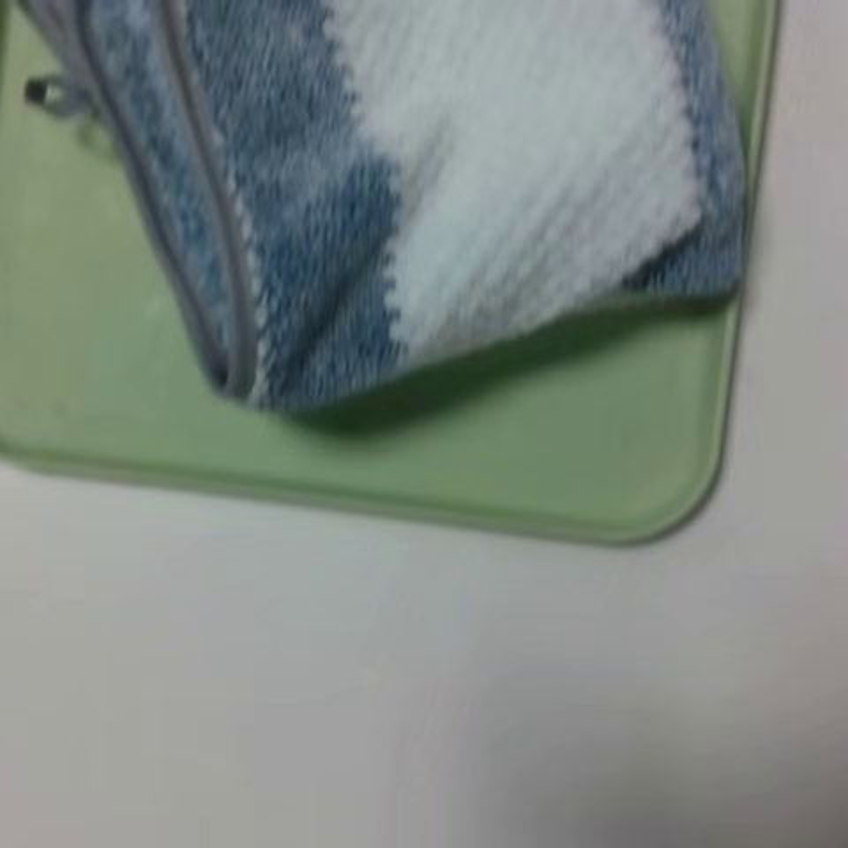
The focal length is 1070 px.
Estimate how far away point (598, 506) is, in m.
0.367
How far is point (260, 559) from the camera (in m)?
0.378
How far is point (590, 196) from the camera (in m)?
0.307
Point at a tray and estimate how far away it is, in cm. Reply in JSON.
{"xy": [582, 431], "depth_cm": 36.8}
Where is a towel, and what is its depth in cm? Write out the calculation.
Location: (386, 186)
Endpoints: (140, 204), (744, 204)
Apparent span = 744 - 140 = 604 px
Actual span ≈ 18.2 cm
Distance from the camera = focal length × actual span / apparent span = 1070 × 18.2 / 604 = 32.2 cm
